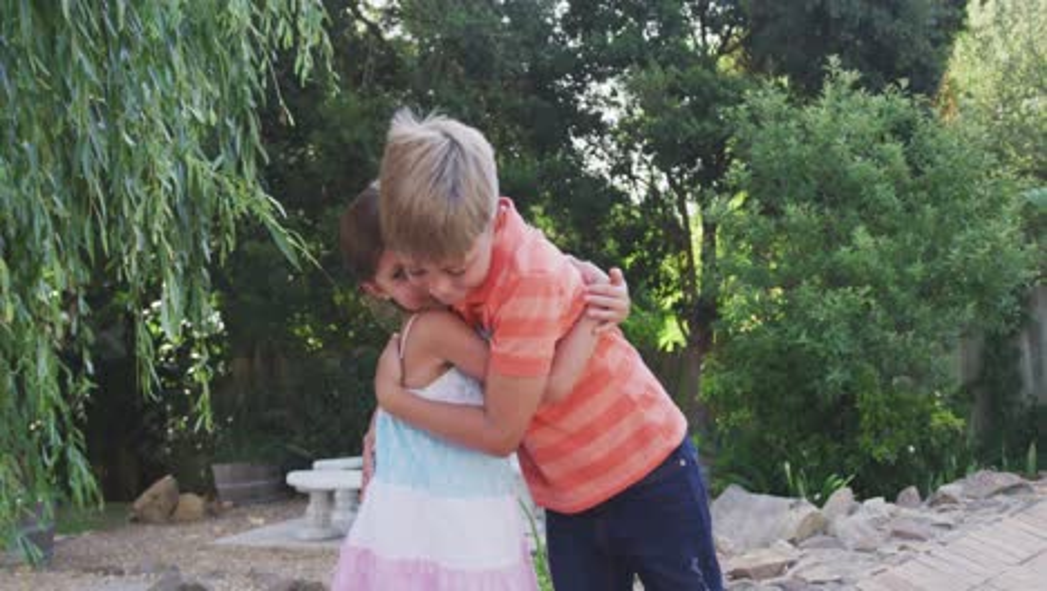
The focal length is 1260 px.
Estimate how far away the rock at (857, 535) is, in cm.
488.1
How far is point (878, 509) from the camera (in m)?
5.50
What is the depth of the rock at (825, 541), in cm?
493.4
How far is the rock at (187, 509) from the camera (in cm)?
889.8
